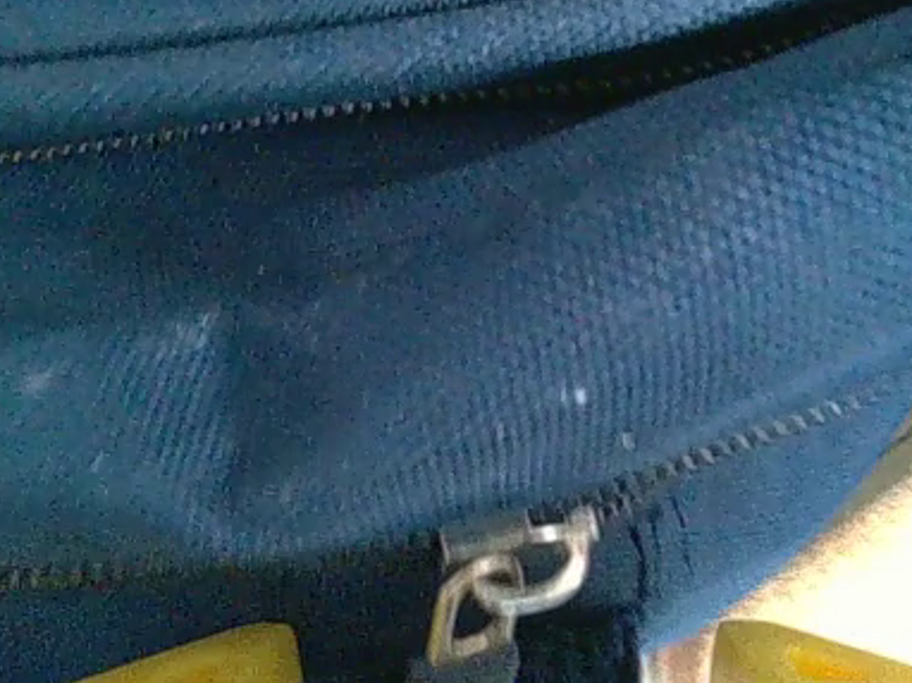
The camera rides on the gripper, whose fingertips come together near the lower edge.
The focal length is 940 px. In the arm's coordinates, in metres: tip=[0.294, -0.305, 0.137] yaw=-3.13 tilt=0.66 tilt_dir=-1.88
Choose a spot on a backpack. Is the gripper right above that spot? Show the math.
Backpack: pixel (476, 345)
Where the gripper would land: (508, 665)
Error right in the picture ≈ -0.009 m
Error up in the picture ≈ 0.028 m
Picture right, in the arm's axes = (cos(yaw), sin(yaw)) = (cos(-3.13), sin(-3.13)) = (-1.000, -0.012)
Picture up, in the arm's axes = (-sin(yaw), cos(yaw)) = (0.012, -1.000)
Move = error right * picture right + error up * picture up = -0.009 * (-1.000, -0.012) + 0.028 * (0.012, -1.000) = (0.009, -0.028) m
Target = tip + move = (0.294, -0.305) + (0.009, -0.028) = (0.303, -0.333) m
Length of the move = sqrt(0.009^2 + (-0.028)^2) = 0.029 m
Lined up (within 0.02 m)? 0.029 >= 0.02, so no
